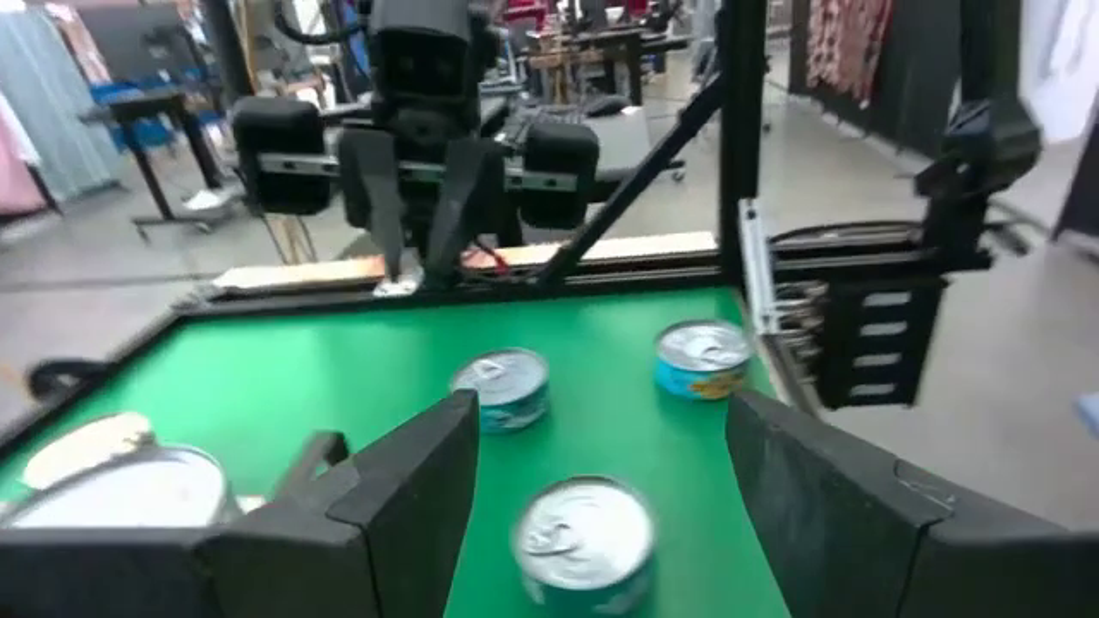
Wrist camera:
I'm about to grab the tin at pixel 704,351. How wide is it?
Approx. 7.4 centimeters
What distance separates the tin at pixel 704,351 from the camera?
Approx. 48.3 centimeters
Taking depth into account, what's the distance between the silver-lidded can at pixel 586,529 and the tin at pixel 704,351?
Approx. 21.0 centimeters
